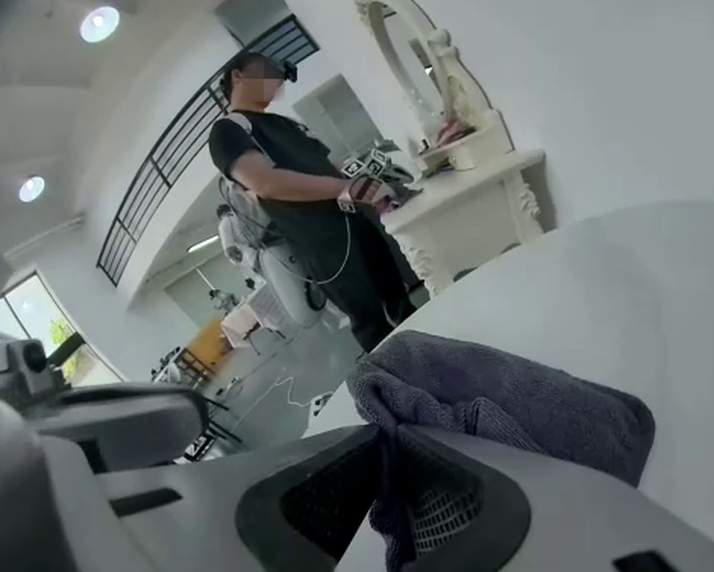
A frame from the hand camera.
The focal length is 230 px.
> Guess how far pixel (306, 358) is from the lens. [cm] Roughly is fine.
I'd estimate 209 cm.
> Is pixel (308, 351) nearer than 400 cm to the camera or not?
yes
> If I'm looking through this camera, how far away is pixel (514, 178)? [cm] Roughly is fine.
About 49 cm.
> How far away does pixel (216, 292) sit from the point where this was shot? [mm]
3861 mm.
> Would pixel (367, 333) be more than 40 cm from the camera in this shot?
yes
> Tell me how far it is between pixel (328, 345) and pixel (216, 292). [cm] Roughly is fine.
Best guess: 292 cm.
